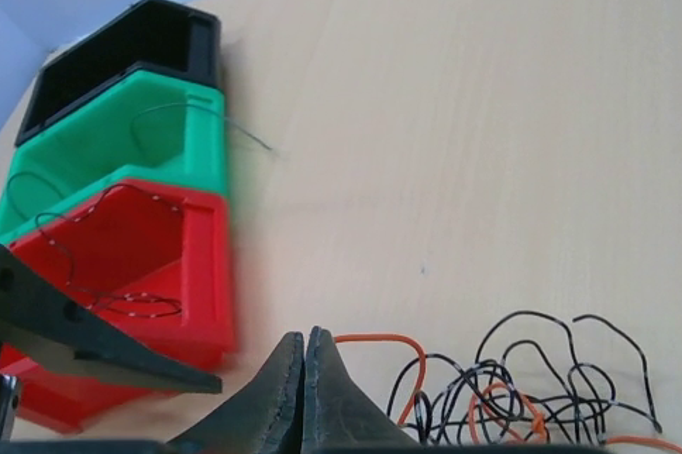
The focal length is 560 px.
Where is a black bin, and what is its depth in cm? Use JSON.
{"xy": [166, 37], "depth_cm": 52.5}
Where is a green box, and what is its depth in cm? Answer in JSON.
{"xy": [154, 127], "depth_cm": 45.9}
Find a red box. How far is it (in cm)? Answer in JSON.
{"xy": [145, 237], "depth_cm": 38.5}
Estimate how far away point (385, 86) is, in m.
0.404
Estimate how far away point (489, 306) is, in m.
0.280
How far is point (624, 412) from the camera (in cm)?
22.8
